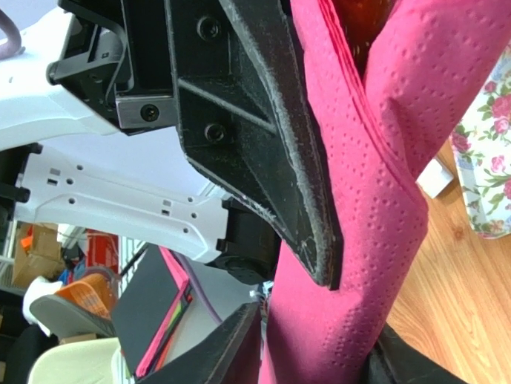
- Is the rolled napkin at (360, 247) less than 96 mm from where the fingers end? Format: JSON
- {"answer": true}
